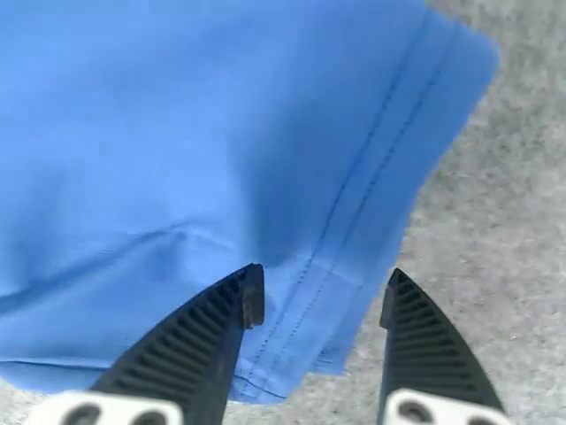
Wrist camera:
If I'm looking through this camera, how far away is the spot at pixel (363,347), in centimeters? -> 17.6 cm.
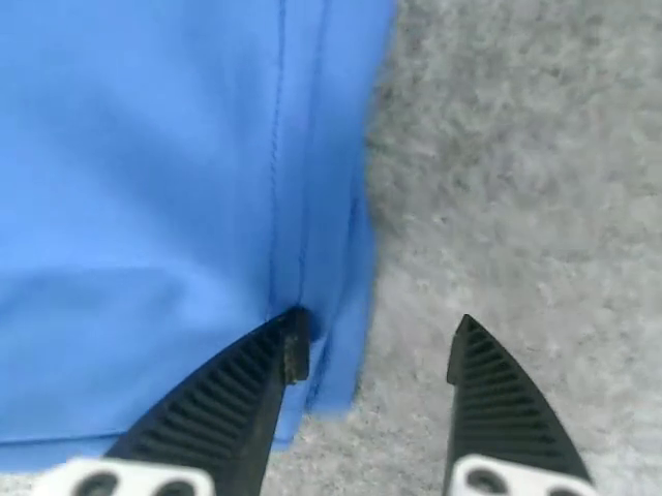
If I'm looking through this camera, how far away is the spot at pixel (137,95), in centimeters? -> 11.2 cm.
